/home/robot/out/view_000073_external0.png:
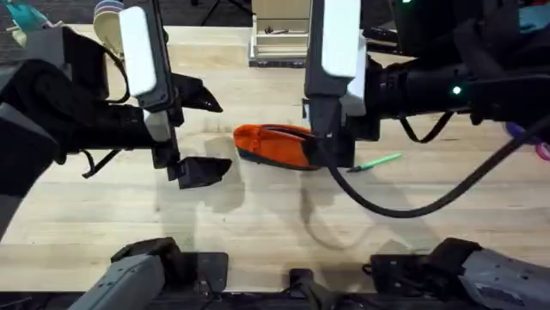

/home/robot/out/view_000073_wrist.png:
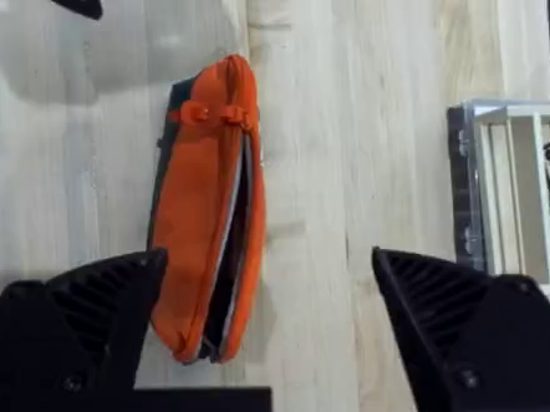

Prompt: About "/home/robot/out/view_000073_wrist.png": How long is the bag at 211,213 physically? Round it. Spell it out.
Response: Twenty-two centimetres.

